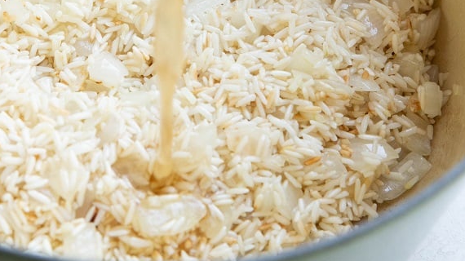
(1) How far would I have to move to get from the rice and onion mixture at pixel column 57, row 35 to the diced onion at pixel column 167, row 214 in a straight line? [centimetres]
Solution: 7.3 cm.
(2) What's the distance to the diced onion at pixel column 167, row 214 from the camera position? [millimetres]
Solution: 431 mm.
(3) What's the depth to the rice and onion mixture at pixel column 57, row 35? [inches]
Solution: 18.6 in.
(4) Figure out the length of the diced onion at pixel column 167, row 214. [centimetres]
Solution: 2.1 cm.
